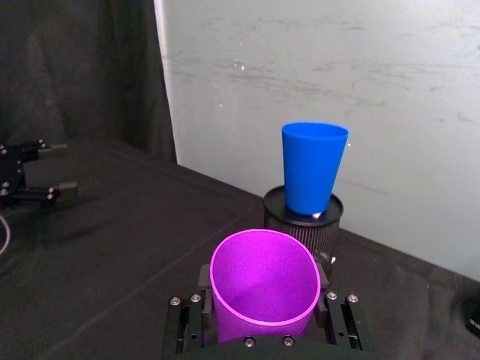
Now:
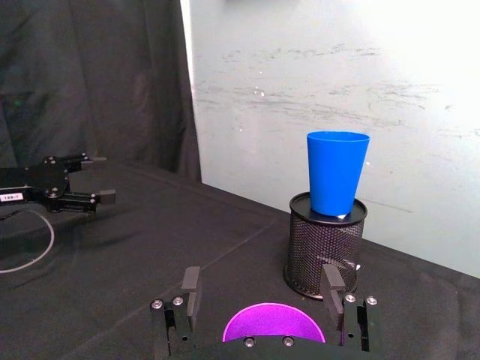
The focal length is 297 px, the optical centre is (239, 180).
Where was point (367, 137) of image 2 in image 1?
[346, 132]
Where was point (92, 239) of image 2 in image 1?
[57, 231]
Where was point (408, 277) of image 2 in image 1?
[382, 269]
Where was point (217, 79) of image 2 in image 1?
[195, 50]
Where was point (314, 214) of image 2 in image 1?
[289, 213]
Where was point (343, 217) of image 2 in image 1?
[318, 215]
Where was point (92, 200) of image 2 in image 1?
[50, 196]
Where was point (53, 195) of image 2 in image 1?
[4, 191]
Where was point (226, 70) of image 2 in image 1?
[204, 40]
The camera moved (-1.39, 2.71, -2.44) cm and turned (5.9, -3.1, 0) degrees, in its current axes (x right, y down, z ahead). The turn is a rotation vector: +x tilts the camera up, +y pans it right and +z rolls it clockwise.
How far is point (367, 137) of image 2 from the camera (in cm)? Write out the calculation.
Same point in image 1: (346, 132)
Lens distortion: small
With the camera's turn undone = (346, 132) rotated by (-5.9, 3.1, 0) degrees = (363, 162)
Disparity in y = 162 - 137 = 25 px
Pixels from centre = 162 - 180 = -18 px
Depth = (focal length × move down - pixels from centre × move ahead) / disparity = (297 × 2.71 - (-18) × (-2.44)) / 25 = (804.87 - 43.92) / 25 = 760.95 / 25 = 30.4 cm
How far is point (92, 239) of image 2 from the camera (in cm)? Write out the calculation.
Same point in image 1: (57, 231)
Lens distortion: small
With the camera's turn undone = (57, 231) rotated by (-5.9, 3.1, 0) degrees = (75, 261)
Disparity in y = 261 - 239 = 22 px
Pixels from centre = 261 - 180 = 81 px
Depth = (focal length × move down - pixels from centre × move ahead) / disparity = (297 × 2.71 - 81 × (-2.44)) / 22 = (804.87 - (-197.64)) / 22 = 1002.51 / 22 = 45.6 cm
